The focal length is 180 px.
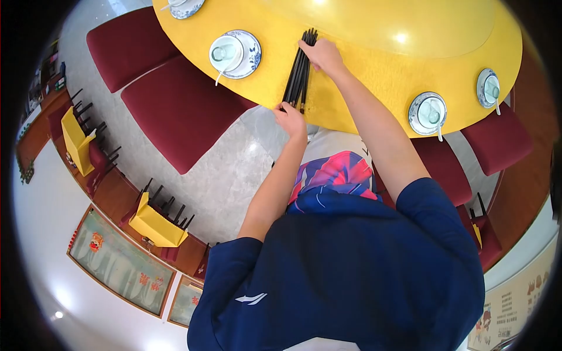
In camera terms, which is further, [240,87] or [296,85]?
[240,87]

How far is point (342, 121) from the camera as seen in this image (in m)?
0.549

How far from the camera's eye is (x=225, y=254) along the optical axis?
11.69 inches

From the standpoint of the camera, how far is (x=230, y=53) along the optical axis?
0.421 m

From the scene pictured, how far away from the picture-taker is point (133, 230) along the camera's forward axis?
2490mm

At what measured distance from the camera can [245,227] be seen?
359 mm

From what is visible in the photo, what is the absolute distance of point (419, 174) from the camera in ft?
0.758

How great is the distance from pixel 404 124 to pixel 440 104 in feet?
0.520

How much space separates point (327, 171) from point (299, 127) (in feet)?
0.449

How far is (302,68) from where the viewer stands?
1.414 feet

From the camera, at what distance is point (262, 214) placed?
14.59 inches

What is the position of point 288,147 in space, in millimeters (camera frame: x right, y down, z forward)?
(-6, -80, 446)

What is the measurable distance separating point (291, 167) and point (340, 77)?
0.783 feet

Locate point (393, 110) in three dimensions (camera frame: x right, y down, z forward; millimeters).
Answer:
(332, -223, 478)

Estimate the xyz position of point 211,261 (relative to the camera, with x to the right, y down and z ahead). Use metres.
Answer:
(-0.155, 0.160, 0.301)

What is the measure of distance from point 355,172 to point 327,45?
32.9cm

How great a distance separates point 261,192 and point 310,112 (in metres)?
0.313

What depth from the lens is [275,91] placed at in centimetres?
51.0

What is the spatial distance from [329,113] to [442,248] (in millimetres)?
497
